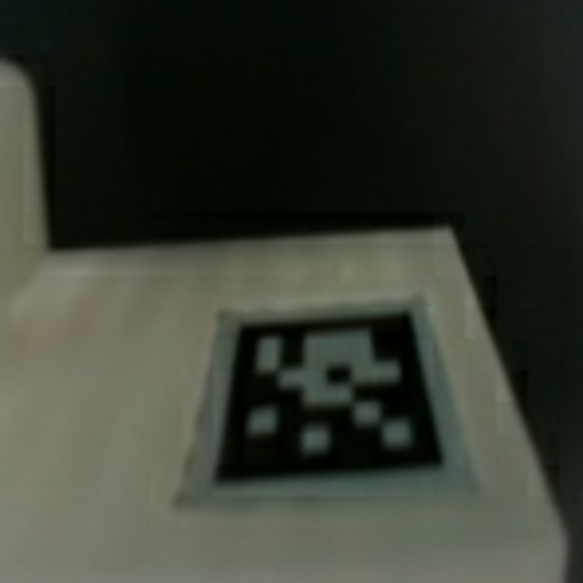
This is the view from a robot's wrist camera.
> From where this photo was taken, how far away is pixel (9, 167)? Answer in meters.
0.063 meters
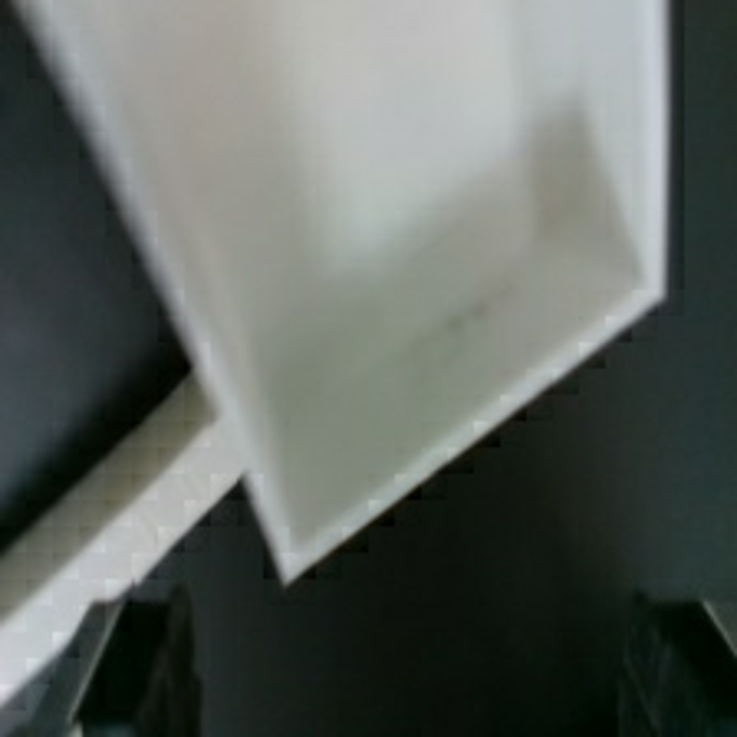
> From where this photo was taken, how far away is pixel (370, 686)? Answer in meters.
0.294 meters
